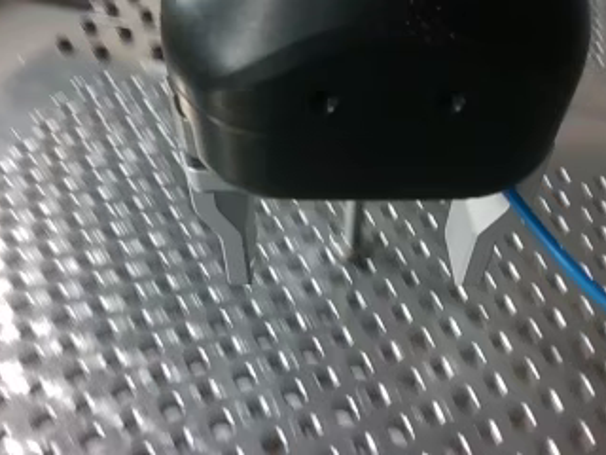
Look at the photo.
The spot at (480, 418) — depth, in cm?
about 20.6 centimeters
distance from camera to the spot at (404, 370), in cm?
about 22.0 centimeters
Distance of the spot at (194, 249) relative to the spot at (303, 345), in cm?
about 7.4 centimeters
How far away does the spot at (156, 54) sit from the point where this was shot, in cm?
about 38.6 centimeters
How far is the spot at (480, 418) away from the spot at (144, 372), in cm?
about 12.6 centimeters
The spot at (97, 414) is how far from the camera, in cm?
about 20.7 centimeters
